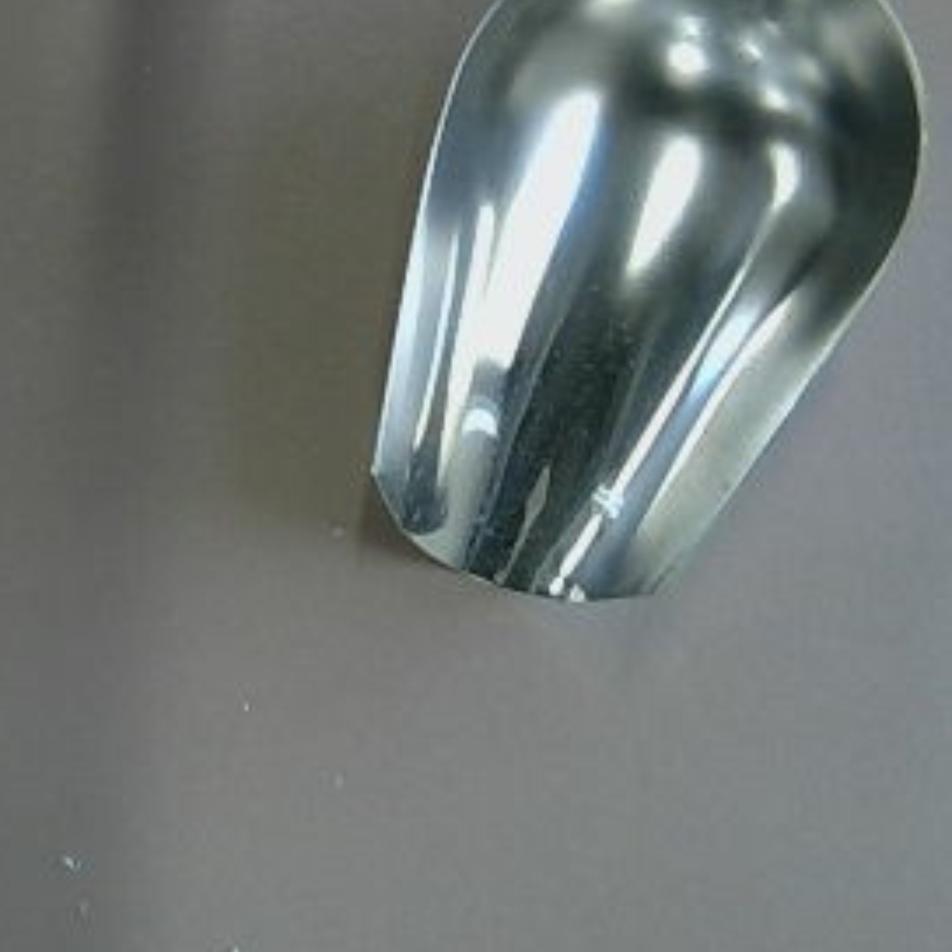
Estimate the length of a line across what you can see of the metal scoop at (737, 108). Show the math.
Actual size ≈ 9.5 cm
Endpoints: (481, 23), (919, 170)
Apparent size = √((919 − 481)² + (170 − 23)²) = 462 px
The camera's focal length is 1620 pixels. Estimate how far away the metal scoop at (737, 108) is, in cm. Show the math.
Depth = focal length × actual size / apparent size = 1620 × 9.5 / 462 = 33.3 cm
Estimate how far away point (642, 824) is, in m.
0.366
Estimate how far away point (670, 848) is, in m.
0.366
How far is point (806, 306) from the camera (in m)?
0.347
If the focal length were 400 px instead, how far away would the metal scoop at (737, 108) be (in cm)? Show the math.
Depth = focal length × actual size / apparent size = 400 × 9.5 / 462 = 8.2 cm
